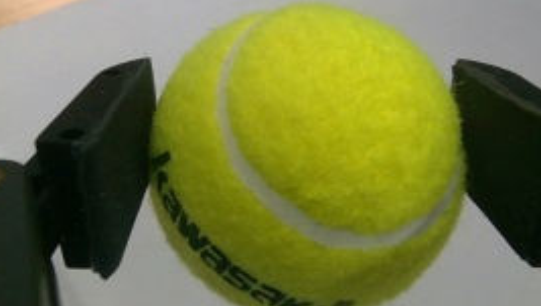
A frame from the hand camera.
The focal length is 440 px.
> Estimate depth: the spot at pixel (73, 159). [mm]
Roughly 74 mm.
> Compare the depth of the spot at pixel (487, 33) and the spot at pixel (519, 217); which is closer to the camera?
the spot at pixel (519, 217)
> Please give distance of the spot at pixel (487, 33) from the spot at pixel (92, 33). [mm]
Best guess: 328 mm.
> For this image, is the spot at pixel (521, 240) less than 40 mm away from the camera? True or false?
False.
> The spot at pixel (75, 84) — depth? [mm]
Its depth is about 305 mm.
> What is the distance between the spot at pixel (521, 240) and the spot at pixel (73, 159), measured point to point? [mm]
It comes to 84 mm.
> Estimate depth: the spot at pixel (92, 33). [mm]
I'd estimate 335 mm.
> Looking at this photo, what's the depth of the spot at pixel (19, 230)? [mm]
Roughly 64 mm.
